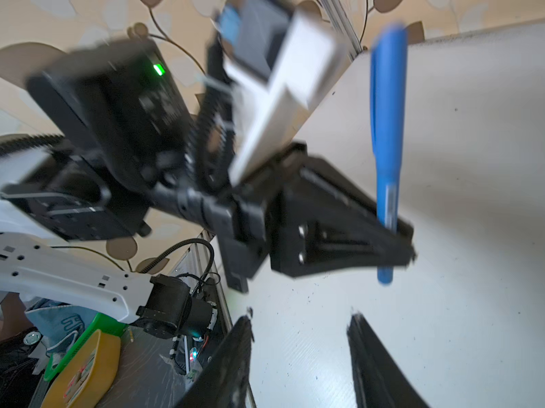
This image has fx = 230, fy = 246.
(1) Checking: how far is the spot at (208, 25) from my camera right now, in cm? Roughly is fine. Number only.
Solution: 57
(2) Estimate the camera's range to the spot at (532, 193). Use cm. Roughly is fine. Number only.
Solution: 22
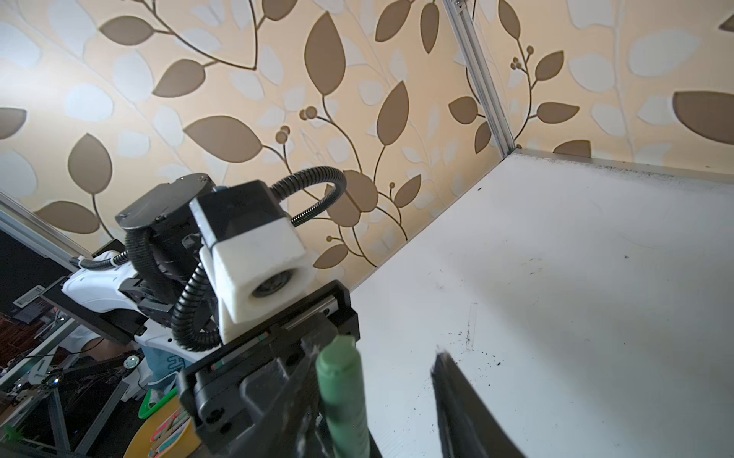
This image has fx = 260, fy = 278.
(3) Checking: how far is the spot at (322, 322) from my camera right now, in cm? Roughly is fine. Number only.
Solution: 16
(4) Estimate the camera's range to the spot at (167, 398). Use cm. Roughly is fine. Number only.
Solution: 72
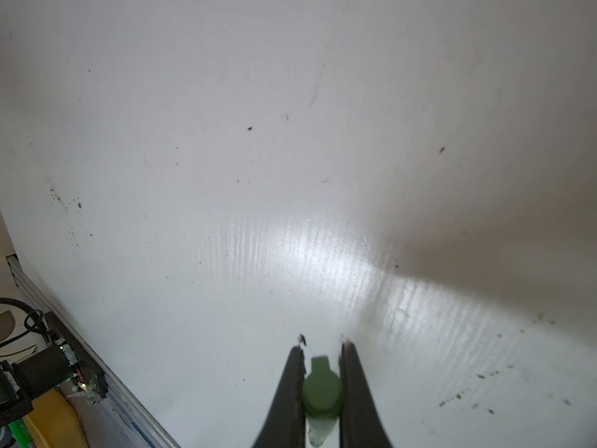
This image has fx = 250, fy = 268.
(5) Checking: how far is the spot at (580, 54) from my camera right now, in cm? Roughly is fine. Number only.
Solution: 6
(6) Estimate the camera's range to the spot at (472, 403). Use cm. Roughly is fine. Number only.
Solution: 11
